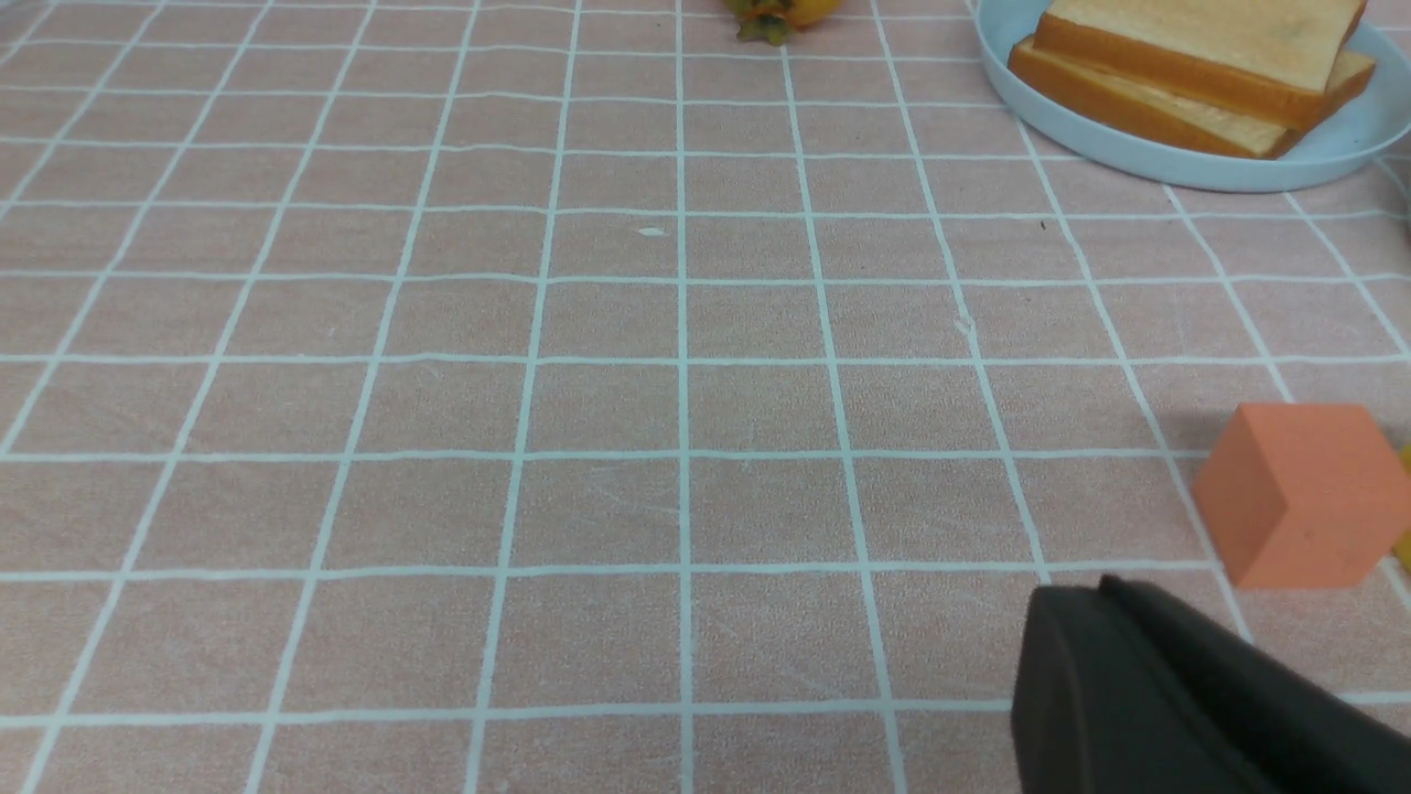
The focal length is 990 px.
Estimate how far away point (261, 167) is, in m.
0.376
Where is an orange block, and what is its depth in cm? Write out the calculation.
Location: (1291, 497)
Opposite edges: (1301, 404), (1301, 589)
Apparent span = 589 − 404 = 185 px
True span ≈ 4.9 cm
Depth = focal length × true span ÷ apparent span = 990 × 4.9 ÷ 185 = 26.2 cm
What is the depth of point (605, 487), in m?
0.280
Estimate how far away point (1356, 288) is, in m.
0.356
